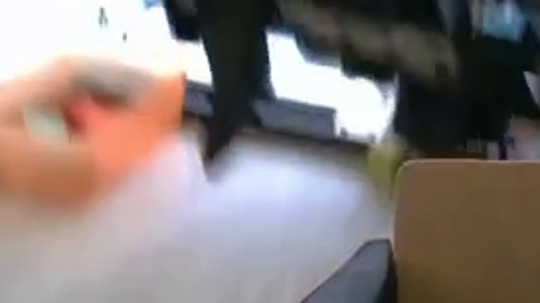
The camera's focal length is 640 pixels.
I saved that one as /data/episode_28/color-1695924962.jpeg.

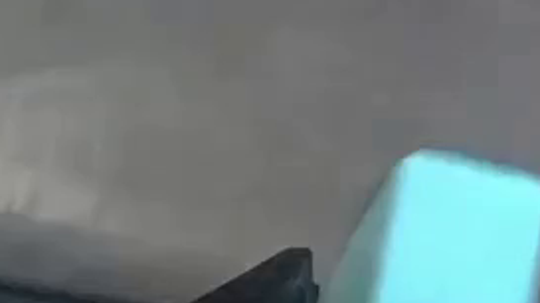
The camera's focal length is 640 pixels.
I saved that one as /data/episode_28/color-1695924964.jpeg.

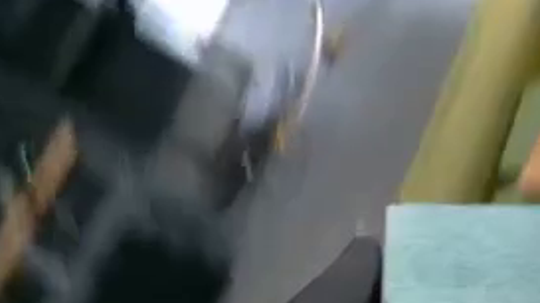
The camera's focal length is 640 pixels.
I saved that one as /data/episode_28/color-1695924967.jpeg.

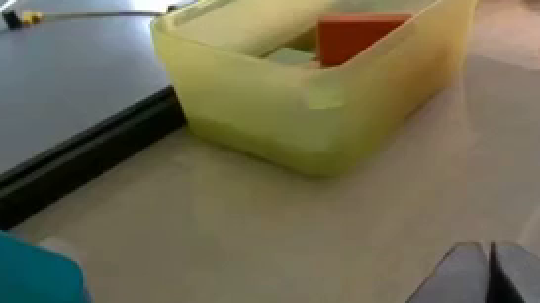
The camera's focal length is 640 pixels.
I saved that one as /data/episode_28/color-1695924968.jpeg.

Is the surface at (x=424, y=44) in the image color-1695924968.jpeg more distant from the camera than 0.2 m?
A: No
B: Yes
B

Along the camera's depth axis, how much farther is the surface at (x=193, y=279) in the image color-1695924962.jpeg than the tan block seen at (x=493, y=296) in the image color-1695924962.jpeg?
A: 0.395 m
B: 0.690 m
A

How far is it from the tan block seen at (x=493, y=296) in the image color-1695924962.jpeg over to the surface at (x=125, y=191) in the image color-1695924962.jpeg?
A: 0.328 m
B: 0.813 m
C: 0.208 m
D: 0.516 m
D

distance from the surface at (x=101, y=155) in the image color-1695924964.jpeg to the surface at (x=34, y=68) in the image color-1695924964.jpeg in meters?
0.018 m.

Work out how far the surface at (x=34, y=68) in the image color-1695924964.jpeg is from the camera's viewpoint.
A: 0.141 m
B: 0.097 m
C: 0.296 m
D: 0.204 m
B

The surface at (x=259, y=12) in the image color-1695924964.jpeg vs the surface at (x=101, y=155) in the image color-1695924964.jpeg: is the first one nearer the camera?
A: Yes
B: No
A

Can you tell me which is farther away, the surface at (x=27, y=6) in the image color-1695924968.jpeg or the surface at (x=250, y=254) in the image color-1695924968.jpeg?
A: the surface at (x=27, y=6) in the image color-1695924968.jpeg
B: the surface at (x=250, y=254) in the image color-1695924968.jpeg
A

